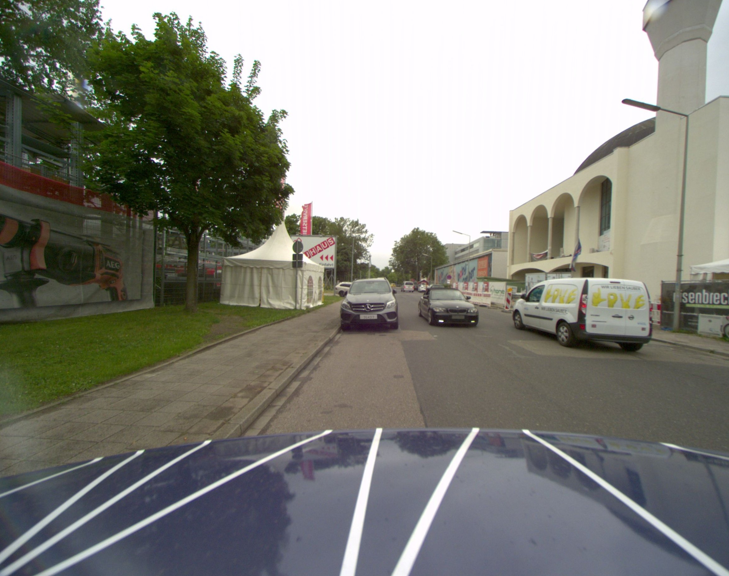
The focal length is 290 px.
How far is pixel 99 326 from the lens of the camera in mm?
8204

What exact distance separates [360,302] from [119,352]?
573 centimetres

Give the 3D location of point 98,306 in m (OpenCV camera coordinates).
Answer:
(-8.27, 0.56, 9.43)

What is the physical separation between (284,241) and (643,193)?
924 inches

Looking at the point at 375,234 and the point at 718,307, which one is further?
the point at 375,234

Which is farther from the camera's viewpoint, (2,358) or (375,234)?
(375,234)

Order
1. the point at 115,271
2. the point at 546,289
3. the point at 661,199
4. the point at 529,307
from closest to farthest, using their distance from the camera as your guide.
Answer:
the point at 546,289
the point at 529,307
the point at 115,271
the point at 661,199

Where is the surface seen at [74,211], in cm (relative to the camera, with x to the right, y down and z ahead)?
(-823, -217, 861)

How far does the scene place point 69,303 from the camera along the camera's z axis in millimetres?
8546

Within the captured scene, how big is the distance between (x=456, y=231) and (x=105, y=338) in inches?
1452

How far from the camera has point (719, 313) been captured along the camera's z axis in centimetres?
912

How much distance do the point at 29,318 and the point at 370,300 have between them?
872 centimetres

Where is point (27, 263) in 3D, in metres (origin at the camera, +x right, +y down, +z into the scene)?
(-8.35, -0.62, 7.60)

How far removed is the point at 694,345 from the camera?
8.58 metres

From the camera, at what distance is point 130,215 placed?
33.9ft

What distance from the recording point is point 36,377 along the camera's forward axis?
4.58 m

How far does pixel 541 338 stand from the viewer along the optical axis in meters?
8.79

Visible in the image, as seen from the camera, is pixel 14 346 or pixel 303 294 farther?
pixel 303 294

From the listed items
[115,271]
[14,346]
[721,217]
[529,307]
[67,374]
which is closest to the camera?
[67,374]

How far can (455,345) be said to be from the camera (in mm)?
7467

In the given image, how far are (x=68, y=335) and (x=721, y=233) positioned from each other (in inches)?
1052

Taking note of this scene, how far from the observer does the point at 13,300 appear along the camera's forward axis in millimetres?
7365

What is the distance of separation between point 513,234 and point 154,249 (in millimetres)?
37819
